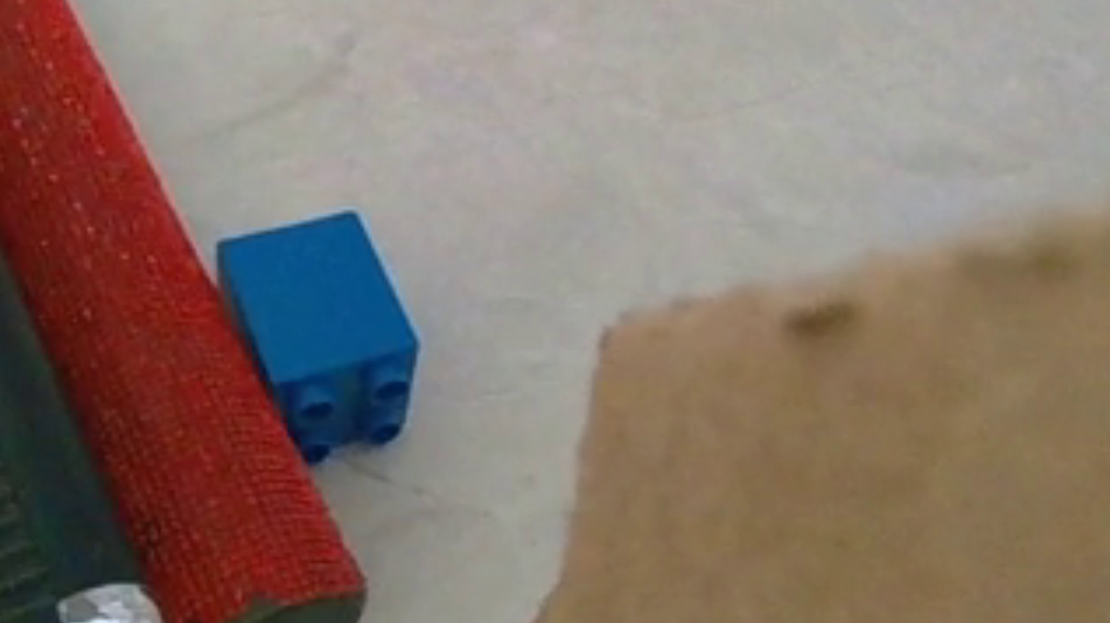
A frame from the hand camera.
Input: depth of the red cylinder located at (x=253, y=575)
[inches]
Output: 9.3 in
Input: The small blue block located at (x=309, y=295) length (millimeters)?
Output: 52 mm
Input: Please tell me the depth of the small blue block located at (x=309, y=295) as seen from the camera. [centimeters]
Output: 28.5 cm
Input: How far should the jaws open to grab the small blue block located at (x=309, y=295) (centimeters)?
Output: 3.3 cm
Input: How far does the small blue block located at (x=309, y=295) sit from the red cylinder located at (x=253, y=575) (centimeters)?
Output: 6.7 cm
